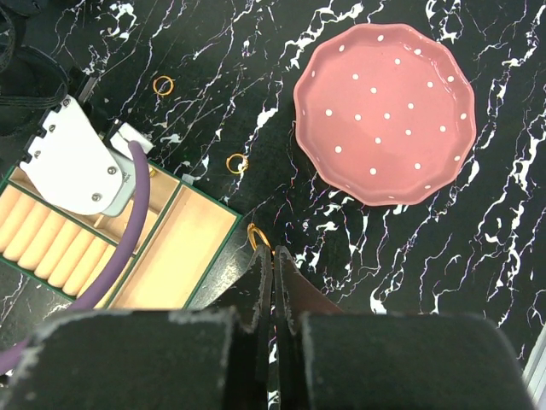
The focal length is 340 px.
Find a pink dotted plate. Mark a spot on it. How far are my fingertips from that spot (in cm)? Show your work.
Where the fingertips would meet: pixel (272, 252), depth ≈ 14.9 cm
Pink dotted plate: pixel (384, 96), depth ≈ 36.3 cm
Ahead = object depth - fingertip depth = 36.3 - 14.9 = 21.4 cm
Right of the fingertips ≈ 12.0 cm
Down from the fingertips ≈ -14.2 cm
Total distance = √(ahead² + right² + down²) = √(21.4² + 12.0² + (-14.2)²) = 28.3 cm
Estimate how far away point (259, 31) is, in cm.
36.8
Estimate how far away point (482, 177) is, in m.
0.376
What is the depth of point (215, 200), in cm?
34.9
